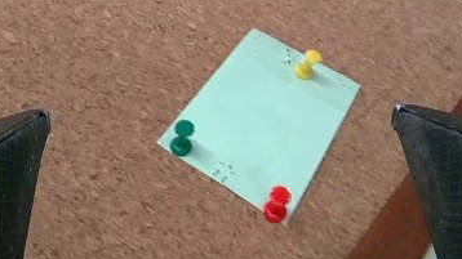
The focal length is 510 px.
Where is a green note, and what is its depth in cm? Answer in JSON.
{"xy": [262, 123], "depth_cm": 18.5}
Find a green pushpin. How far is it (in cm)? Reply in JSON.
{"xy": [181, 138], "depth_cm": 17.1}
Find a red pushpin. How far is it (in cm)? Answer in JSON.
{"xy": [276, 208], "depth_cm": 15.9}
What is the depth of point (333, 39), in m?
0.222
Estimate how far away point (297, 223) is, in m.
0.162
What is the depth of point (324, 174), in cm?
17.5
